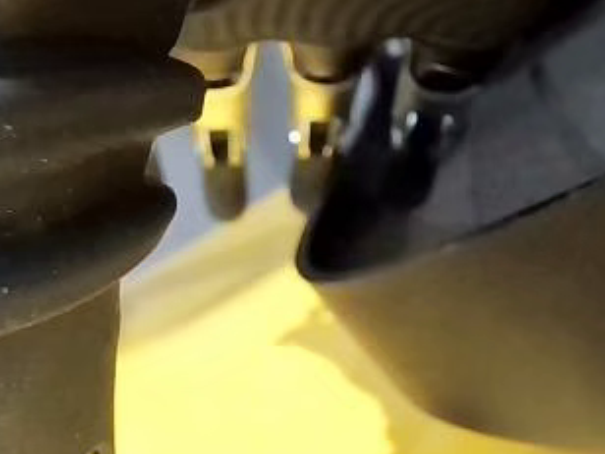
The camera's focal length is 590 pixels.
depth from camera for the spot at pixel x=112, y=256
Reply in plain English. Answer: The range from the camera to the spot at pixel x=112, y=256 is 2.5 in.
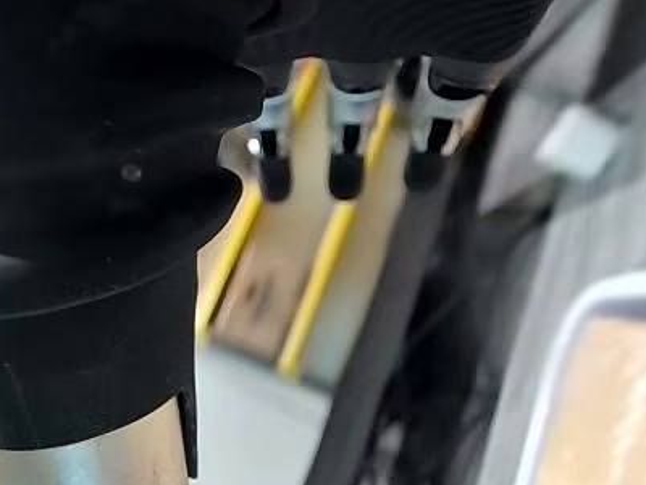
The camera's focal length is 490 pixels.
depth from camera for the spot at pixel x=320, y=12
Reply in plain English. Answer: The range from the camera to the spot at pixel x=320, y=12 is 3.2 in.
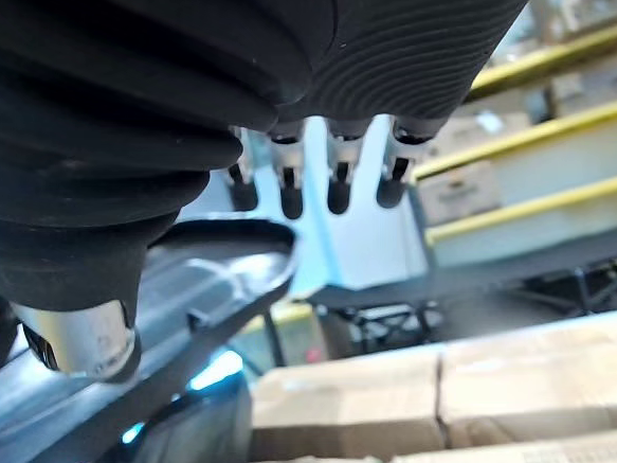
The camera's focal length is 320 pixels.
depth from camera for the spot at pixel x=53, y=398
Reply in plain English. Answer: The range from the camera to the spot at pixel x=53, y=398 is 7.1 in.
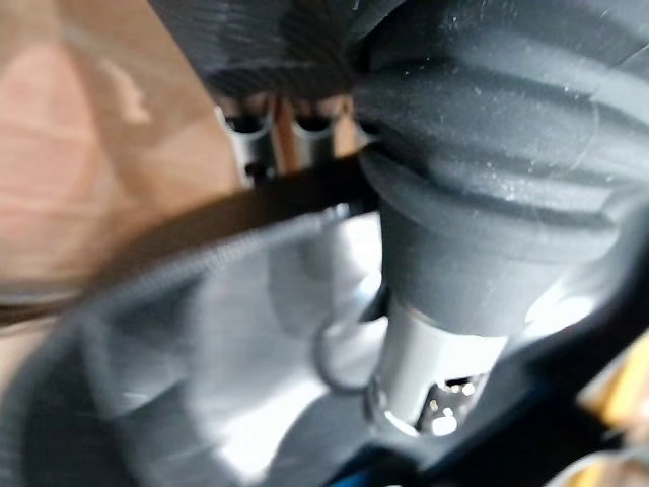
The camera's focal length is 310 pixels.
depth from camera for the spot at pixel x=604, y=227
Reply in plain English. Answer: The range from the camera to the spot at pixel x=604, y=227 is 3.3 in.
